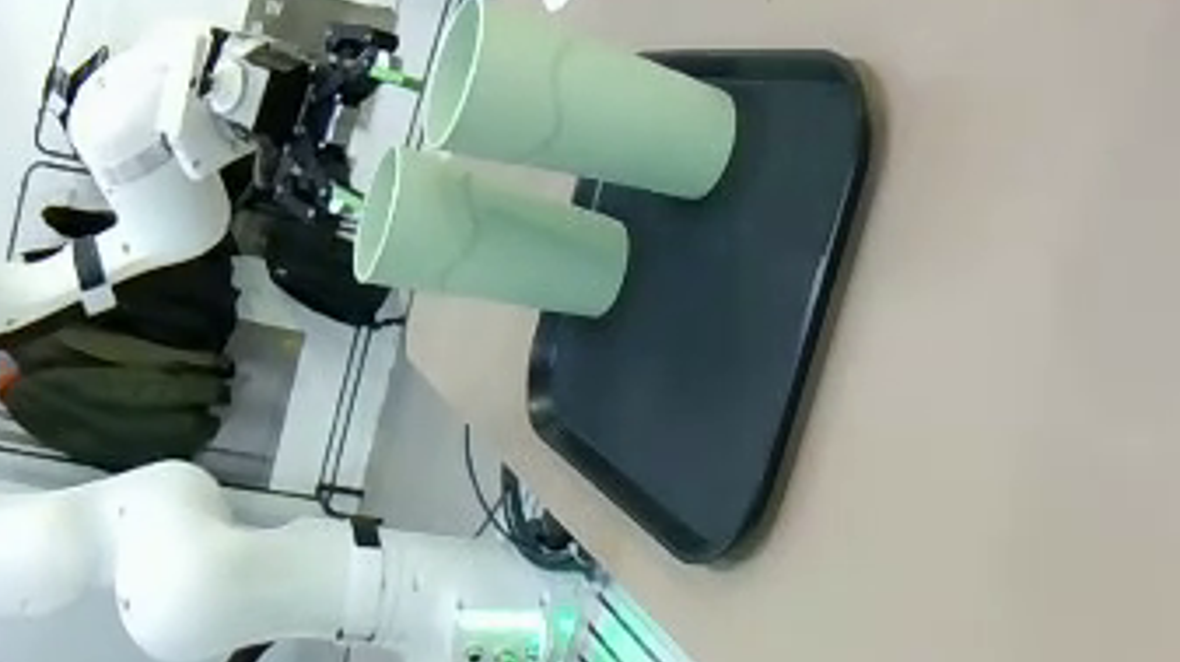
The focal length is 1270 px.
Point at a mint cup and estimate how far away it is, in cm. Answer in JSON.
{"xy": [523, 89], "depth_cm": 62.7}
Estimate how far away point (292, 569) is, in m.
1.047
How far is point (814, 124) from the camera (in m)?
0.620
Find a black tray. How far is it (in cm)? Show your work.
Location: (670, 401)
Endpoints: (630, 512), (758, 53)
Apparent span = sqrt((758 - 630)^2 + (512 - 53)^2) = 477 px
True span: about 26.3 cm
Distance from the camera = focal length * true span / apparent span = 1270 * 26.3 / 477 = 70.0 cm
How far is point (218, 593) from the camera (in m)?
0.994
